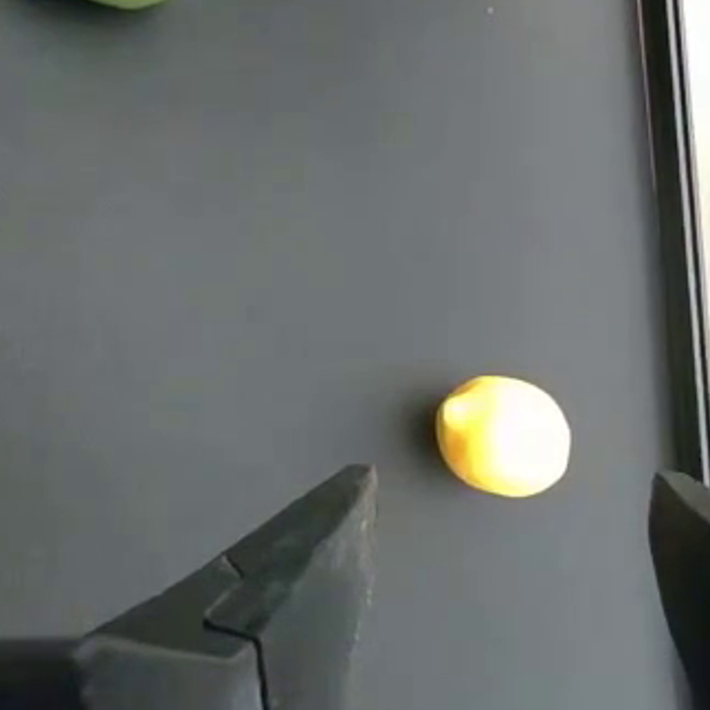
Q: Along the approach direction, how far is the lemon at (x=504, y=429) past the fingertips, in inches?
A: 7.1 inches
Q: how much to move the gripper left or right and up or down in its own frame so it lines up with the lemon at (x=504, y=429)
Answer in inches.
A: right: 0.4 inches, then down: 3.0 inches
